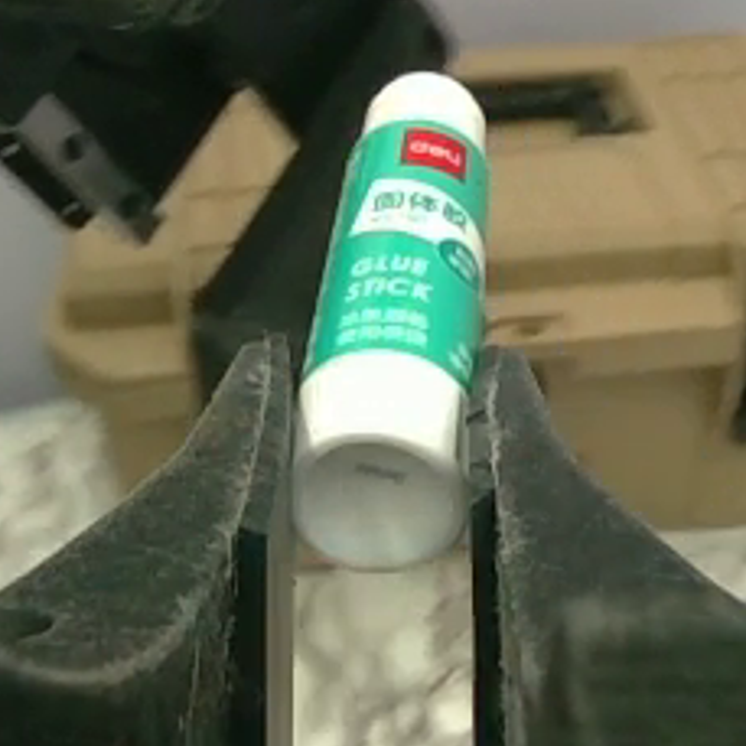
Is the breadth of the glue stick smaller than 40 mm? yes
